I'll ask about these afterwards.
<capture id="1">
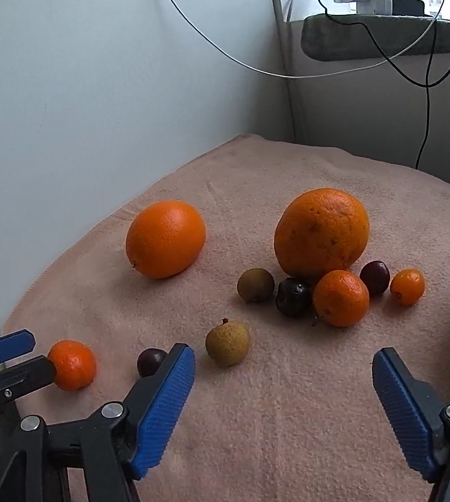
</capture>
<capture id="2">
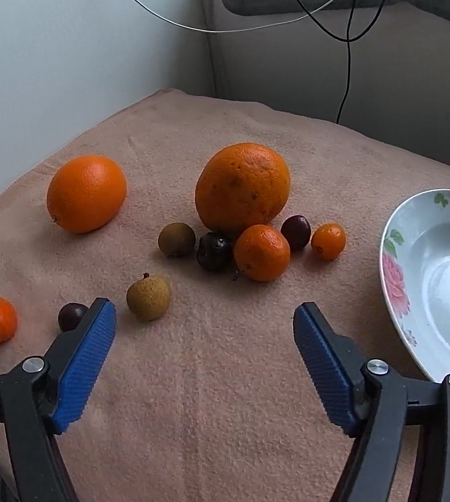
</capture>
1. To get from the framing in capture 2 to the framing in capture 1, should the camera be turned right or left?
Left.
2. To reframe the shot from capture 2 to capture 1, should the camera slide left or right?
Left.
